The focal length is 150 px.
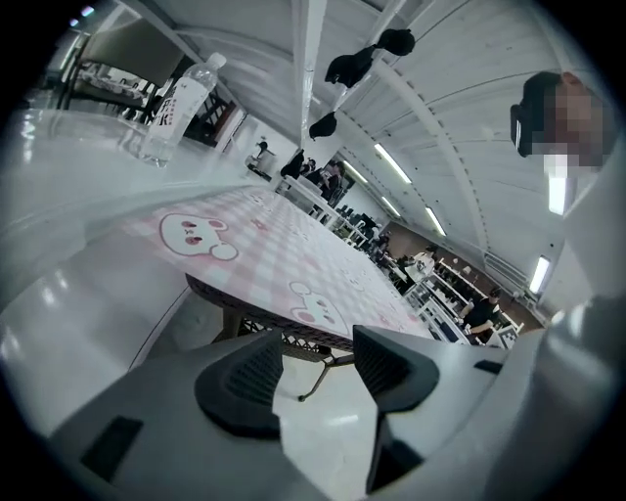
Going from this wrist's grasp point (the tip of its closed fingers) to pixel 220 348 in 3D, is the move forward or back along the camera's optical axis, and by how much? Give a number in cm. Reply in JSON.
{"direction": "back", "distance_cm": 5.2}

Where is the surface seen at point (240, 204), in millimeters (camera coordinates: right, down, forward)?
(-147, -90, 266)

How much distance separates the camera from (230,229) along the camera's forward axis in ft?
0.59

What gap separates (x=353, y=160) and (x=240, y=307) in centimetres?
551.1

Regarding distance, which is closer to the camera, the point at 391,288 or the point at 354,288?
the point at 354,288

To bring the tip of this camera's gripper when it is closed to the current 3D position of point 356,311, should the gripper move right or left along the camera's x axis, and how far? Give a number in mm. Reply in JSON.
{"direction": "right", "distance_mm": 62}

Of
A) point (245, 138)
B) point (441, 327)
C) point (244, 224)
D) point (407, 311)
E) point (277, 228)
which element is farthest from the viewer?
point (441, 327)

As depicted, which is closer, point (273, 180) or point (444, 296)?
point (273, 180)

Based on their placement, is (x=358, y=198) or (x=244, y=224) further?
(x=358, y=198)

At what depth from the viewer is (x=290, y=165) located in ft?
3.41

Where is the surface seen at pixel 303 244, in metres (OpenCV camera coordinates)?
(-0.025, -0.015, 0.335)

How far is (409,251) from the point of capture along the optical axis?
13.349 ft

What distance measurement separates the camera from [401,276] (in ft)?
7.90

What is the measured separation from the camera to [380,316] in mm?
289

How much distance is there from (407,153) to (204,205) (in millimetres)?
3757

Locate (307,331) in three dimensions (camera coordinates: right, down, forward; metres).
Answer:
(-0.007, 0.084, 0.142)

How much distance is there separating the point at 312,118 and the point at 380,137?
2.10 meters

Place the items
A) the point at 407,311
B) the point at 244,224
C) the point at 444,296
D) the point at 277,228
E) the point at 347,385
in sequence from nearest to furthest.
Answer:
the point at 244,224 < the point at 277,228 < the point at 407,311 < the point at 347,385 < the point at 444,296

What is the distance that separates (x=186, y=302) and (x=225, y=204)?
0.73 meters

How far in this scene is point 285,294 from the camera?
154mm

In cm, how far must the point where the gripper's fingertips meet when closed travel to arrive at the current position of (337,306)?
10.4

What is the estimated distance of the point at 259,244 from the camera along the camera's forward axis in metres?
0.20

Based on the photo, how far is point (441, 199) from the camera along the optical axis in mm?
2761

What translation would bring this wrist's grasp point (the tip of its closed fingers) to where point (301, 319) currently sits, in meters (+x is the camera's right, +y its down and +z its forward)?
(-0.021, 0.015, 0.028)

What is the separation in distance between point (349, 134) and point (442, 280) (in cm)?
463.9

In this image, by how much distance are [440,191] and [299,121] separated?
3.62 metres

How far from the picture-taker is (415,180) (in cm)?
309.6
